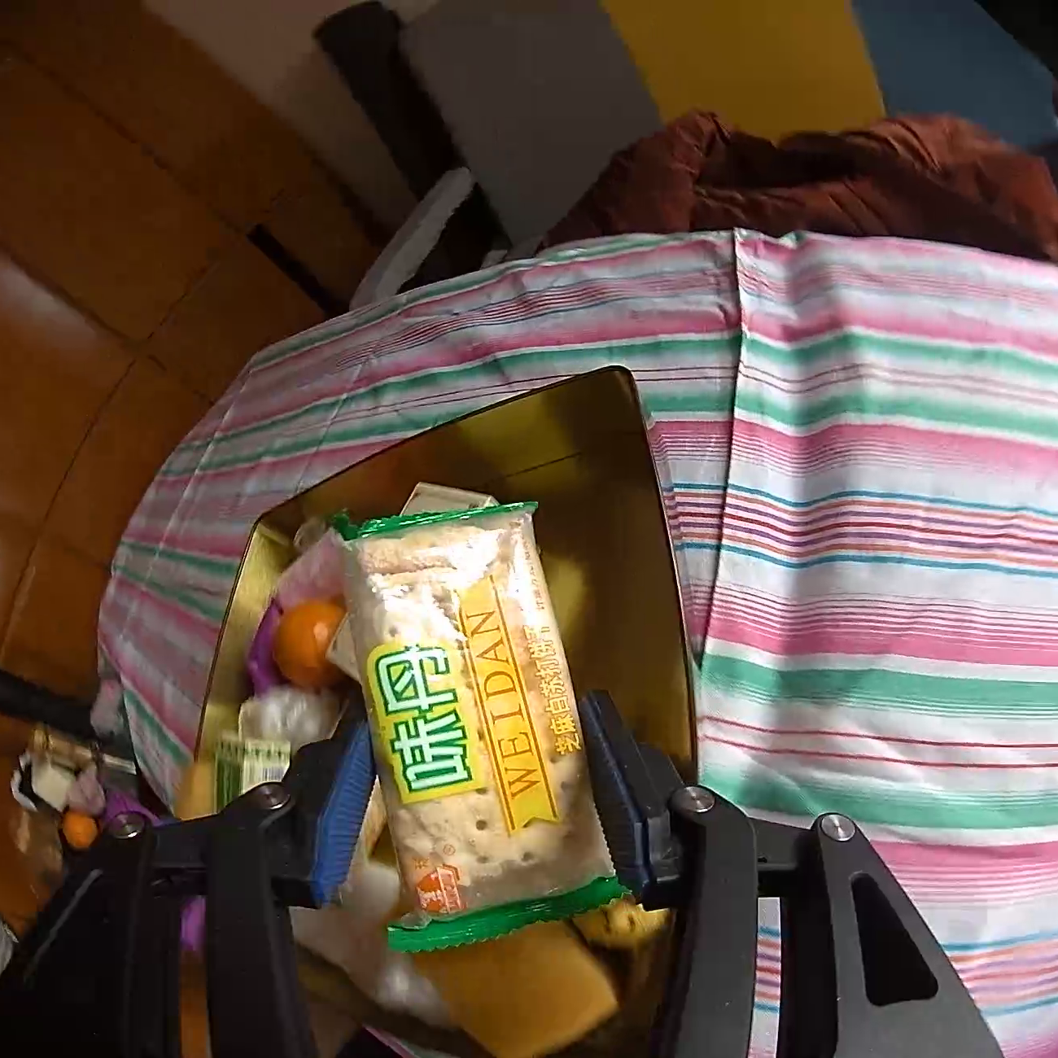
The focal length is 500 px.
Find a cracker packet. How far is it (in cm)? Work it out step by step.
Position in the image: (481, 766)
Opposite edges: (372, 736), (576, 710)
Size in pixels = sqrt((576 - 372)^2 + (736 - 710)^2) = 206 px
Actual size: about 4.7 cm
Depth = focal length * actual size / size in pixels = 500 * 4.7 / 206 = 11.4 cm
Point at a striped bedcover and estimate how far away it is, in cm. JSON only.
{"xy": [888, 431], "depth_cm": 17.0}
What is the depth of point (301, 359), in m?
0.582
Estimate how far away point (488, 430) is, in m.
0.253
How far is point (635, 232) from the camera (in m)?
0.374
